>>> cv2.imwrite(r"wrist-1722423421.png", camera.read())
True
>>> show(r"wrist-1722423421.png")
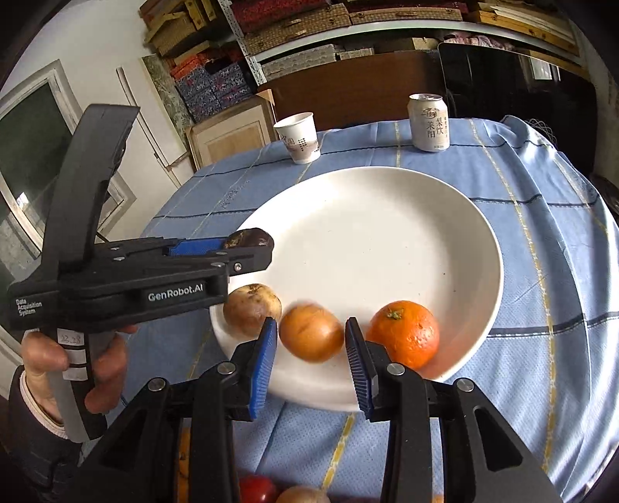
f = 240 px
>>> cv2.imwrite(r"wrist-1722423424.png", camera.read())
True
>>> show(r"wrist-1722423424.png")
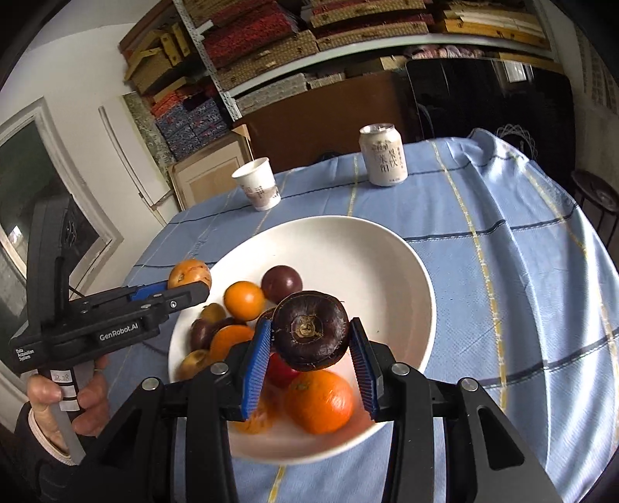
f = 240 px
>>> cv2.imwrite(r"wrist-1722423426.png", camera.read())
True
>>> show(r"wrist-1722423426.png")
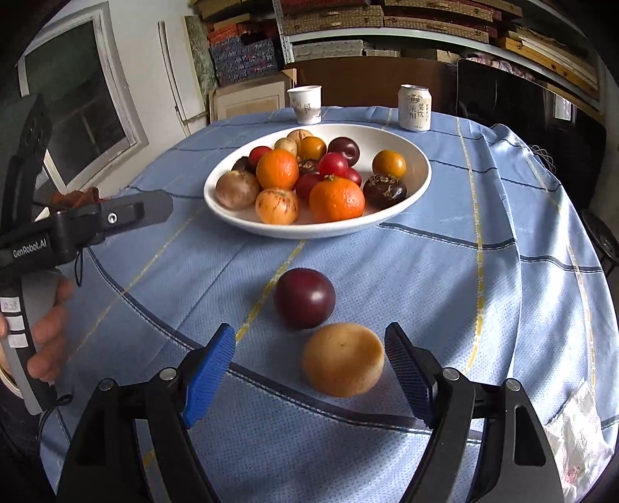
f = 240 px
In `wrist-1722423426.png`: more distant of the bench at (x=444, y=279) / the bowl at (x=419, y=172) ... the bowl
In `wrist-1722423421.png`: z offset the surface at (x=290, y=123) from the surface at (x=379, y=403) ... 0.32 meters
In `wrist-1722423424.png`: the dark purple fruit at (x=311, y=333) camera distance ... 0.11 meters
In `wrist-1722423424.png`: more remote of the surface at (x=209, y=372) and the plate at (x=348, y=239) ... the plate at (x=348, y=239)
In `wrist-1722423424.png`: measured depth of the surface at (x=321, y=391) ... 0.13 meters
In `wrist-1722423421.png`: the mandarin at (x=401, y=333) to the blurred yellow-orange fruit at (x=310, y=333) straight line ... 0.05 meters
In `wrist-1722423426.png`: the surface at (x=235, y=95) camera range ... 1.18 meters
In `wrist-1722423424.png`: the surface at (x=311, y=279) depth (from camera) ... 0.26 meters
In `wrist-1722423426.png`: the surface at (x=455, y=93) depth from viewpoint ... 0.77 meters
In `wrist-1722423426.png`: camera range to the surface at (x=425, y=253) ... 0.19 meters
